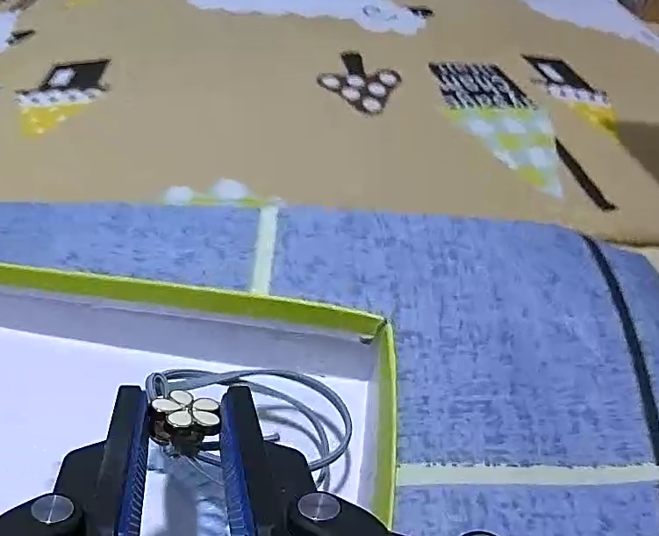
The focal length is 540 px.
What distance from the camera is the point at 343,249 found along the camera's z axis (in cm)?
22.6

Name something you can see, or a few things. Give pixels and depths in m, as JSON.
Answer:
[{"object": "flower charm", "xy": [185, 411], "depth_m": 0.121}]

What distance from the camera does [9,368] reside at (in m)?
0.170

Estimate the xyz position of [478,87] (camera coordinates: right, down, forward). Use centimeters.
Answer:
(15.7, -17.5, 50.8)

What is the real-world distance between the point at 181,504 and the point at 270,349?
5.8 cm

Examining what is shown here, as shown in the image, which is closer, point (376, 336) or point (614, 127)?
point (376, 336)

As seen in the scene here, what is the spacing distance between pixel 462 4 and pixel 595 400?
27.23 inches

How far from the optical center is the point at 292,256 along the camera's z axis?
0.220 meters

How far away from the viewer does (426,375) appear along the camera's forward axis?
7.34 inches

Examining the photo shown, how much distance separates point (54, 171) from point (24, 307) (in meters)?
0.240

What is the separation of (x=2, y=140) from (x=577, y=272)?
0.452 metres

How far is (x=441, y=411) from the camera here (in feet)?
0.579

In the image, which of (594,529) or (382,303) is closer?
(594,529)

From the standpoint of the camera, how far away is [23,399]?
0.162m

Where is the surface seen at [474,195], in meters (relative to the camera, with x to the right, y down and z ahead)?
(0.105, -0.050, 0.375)

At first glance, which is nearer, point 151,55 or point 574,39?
point 151,55

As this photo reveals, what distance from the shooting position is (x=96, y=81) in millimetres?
491

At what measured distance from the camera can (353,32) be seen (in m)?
0.601
